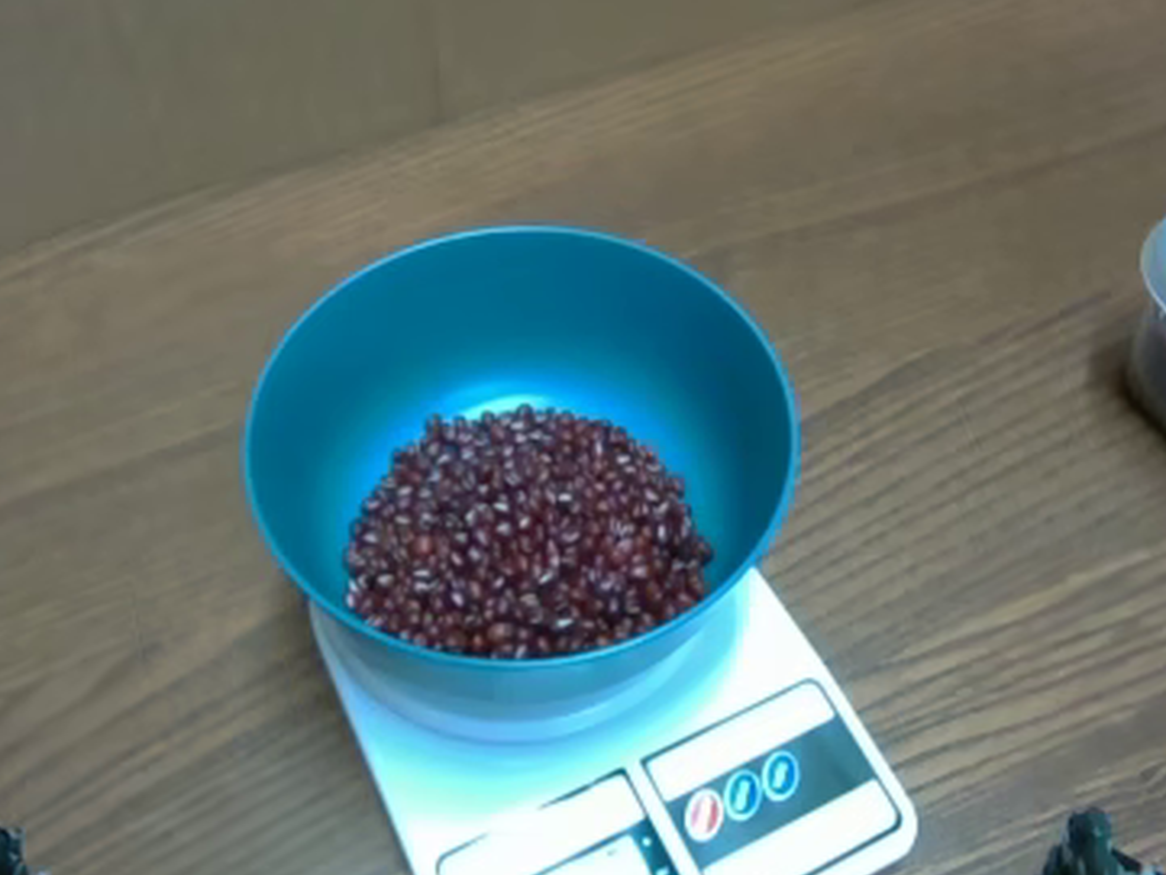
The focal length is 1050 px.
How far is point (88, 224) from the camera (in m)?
0.53
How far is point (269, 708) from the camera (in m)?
0.38
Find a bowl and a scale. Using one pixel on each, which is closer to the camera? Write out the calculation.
Bowl: at (511, 318), depth ≈ 38.3 cm
Scale: at (631, 824), depth ≈ 33.1 cm
Comparison: 33.1 < 38.3
Closer: scale
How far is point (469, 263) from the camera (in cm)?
36.6
